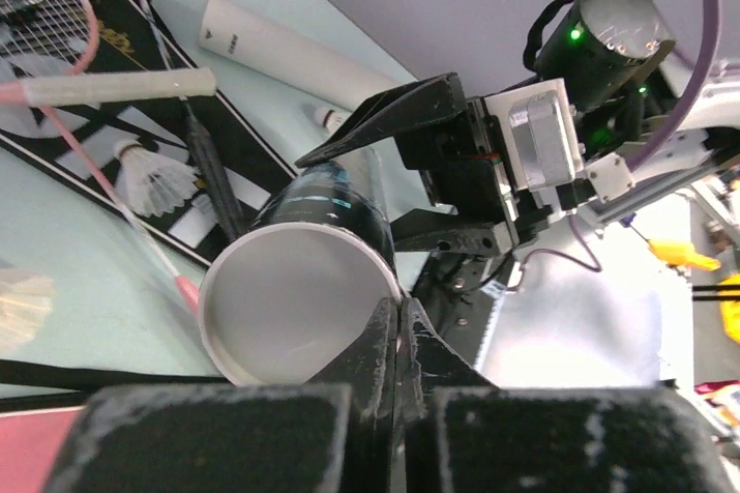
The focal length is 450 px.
Q1. To push the white feather shuttlecock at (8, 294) off the nearer of the photo's left and right edges, which side of it do I poke, right or left? Answer in JSON.
A1. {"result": "right"}

Q2. After mirroring the image left-to-right, on which side of the gripper, left or right, would the white feather shuttlecock sit? Answer in JSON.
A2. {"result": "right"}

